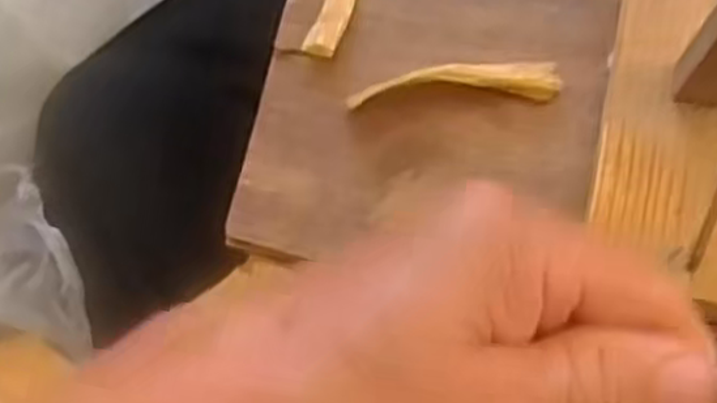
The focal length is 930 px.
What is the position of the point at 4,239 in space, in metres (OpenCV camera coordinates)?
(-0.154, 0.016, 0.398)

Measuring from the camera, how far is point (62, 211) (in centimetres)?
39.4

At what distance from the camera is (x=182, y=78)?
472 mm

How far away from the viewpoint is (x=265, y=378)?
0.169 m

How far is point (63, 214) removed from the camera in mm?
394

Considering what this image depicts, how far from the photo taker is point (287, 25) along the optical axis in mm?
417

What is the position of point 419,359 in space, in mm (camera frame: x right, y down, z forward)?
(11, 29, 170)

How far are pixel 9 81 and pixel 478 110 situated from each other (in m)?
0.231

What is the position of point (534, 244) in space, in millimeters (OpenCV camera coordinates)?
(35, 9, 185)

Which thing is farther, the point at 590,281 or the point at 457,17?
the point at 457,17

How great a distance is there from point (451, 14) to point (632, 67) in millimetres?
82

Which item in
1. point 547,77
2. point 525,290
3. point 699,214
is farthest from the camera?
point 547,77

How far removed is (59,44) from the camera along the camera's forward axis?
48.3 centimetres

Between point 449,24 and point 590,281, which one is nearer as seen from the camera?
point 590,281

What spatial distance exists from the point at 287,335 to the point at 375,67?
24.8 cm

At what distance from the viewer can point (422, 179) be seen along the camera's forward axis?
387mm

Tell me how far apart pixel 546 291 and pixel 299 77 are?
243 mm

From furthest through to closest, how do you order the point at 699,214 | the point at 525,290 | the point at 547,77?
1. the point at 547,77
2. the point at 699,214
3. the point at 525,290

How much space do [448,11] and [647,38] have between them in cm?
8.5

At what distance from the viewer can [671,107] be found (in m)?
0.375

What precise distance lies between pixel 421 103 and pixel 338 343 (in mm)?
240

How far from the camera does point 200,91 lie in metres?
0.460

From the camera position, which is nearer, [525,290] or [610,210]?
[525,290]
